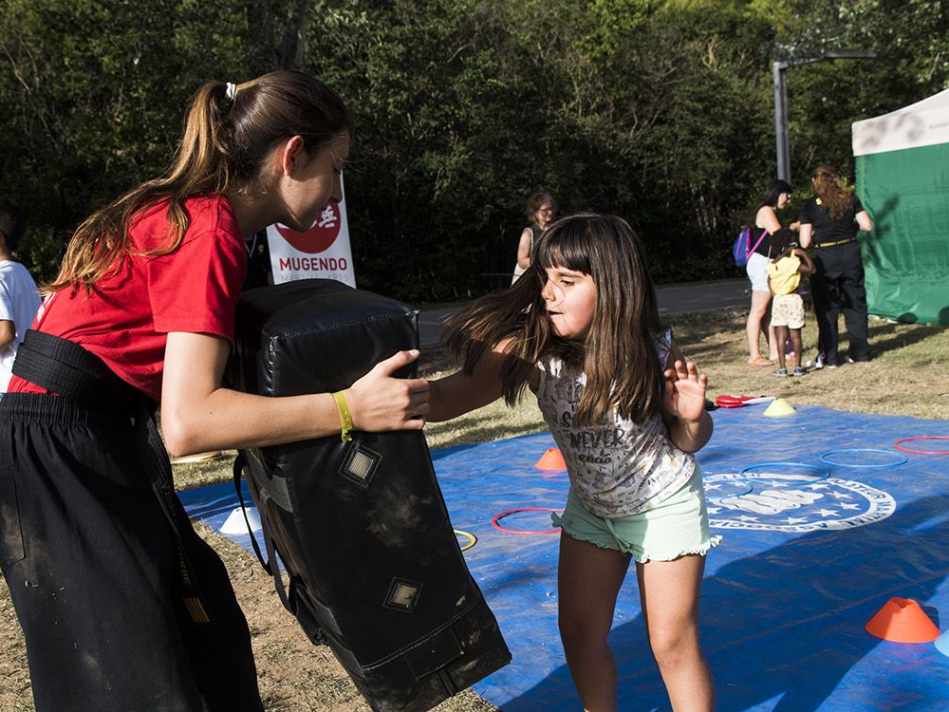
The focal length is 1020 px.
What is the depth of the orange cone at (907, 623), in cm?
378.1
